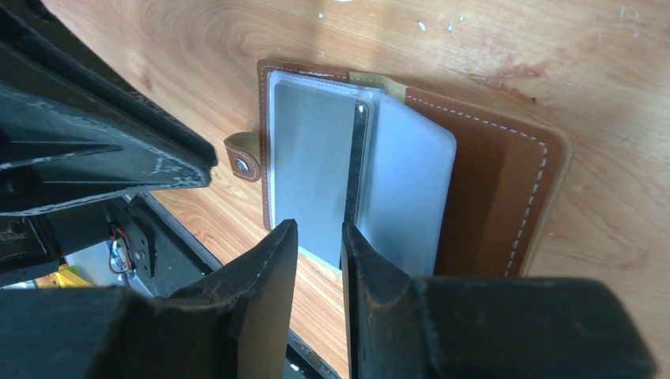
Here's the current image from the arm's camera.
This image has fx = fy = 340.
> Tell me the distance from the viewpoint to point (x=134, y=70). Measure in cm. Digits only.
27.5
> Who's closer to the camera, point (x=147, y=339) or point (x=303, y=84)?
point (x=147, y=339)
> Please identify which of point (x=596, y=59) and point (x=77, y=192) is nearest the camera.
point (x=596, y=59)
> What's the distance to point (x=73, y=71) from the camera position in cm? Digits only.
12.1
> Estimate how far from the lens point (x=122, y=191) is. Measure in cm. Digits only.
14.3
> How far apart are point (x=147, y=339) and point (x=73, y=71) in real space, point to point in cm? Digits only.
12.3
